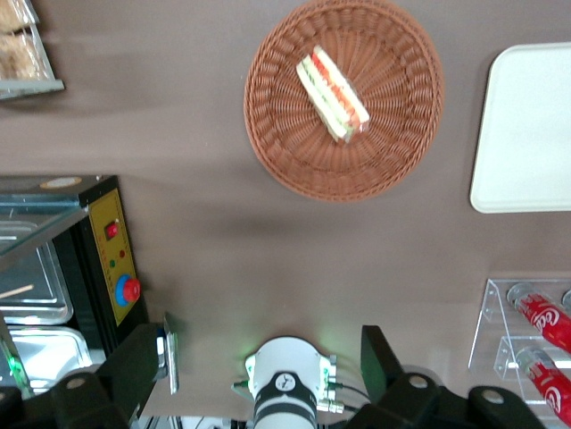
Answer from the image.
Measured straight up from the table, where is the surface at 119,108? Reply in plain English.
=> The surface at 119,108 is 0.0 centimeters above the table.
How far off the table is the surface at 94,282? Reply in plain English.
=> Measured up from the table, the surface at 94,282 is at 12.9 centimeters.
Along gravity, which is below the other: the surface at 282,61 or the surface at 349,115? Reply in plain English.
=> The one that's lower is the surface at 282,61.
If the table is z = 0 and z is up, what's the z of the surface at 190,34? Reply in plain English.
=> Measured up from the table, the surface at 190,34 is at 0.0 centimeters.
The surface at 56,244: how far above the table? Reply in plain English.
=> Measured up from the table, the surface at 56,244 is at 13.5 centimeters.
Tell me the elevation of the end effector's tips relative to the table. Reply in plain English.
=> The fingertips are 46.3 centimeters off the table.
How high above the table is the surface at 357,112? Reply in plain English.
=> Measured up from the table, the surface at 357,112 is at 12.2 centimeters.
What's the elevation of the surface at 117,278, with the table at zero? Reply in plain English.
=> Measured up from the table, the surface at 117,278 is at 7.9 centimeters.
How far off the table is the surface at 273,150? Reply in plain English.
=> Measured up from the table, the surface at 273,150 is at 3.5 centimeters.
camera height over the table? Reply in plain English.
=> The camera is 59.3 centimeters above the table.
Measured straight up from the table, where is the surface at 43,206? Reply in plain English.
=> The surface at 43,206 is 13.4 centimeters above the table.
